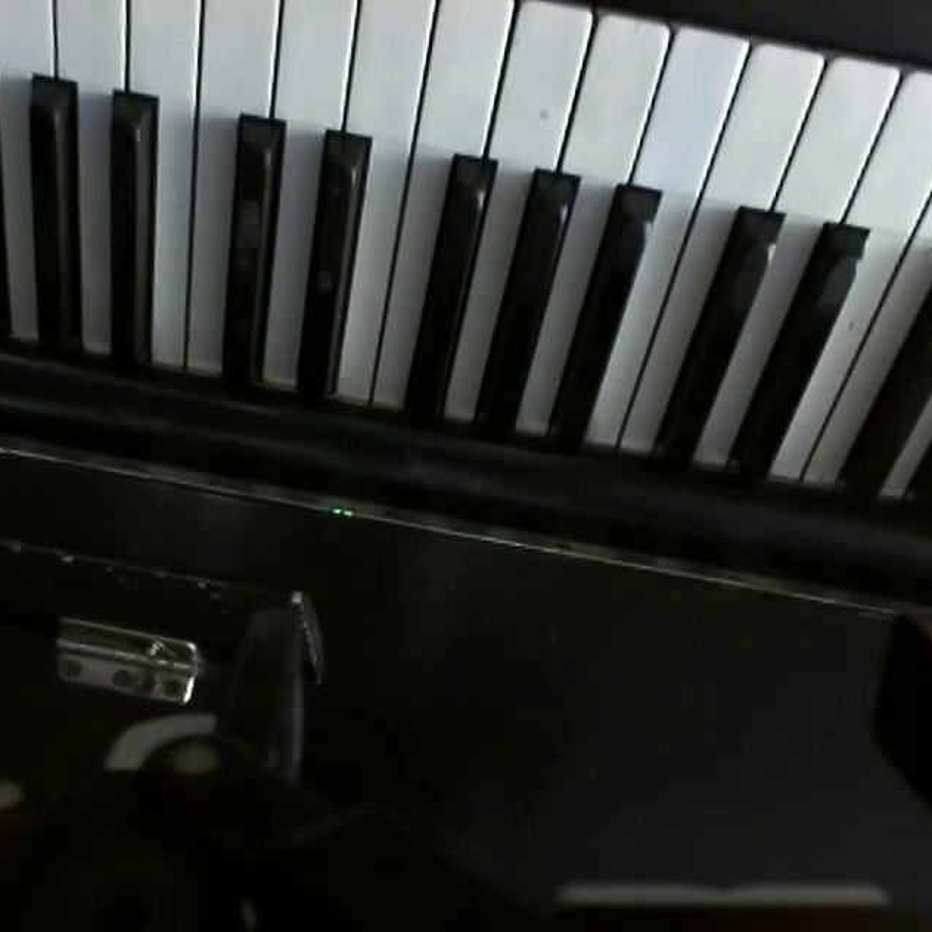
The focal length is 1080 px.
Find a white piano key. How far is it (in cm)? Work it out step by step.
Location: (856, 83)
Edges: (709, 463), (866, 62)
Size in pixels = sqrt((866 - 709)**2 + (463 - 62)**2) = 431 px
Real size ~ 14.2 cm
Depth = focal length * real size / size in pixels = 1080 * 14.2 / 431 = 35.6 cm
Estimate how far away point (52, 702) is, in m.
0.338
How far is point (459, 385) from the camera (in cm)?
40.1
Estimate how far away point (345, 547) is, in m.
0.362
